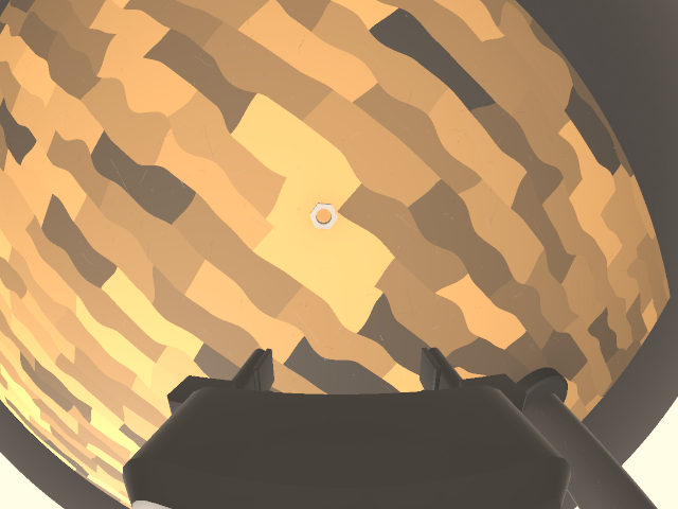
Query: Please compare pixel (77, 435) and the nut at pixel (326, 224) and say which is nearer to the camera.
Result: nut at pixel (326, 224)
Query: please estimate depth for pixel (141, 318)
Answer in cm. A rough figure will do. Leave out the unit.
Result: 21
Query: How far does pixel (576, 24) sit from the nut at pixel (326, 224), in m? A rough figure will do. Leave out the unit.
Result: 1.56
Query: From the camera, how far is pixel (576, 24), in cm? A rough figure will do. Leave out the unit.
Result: 75
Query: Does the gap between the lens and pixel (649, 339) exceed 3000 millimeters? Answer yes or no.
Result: no
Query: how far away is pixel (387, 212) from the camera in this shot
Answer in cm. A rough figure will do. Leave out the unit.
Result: 20
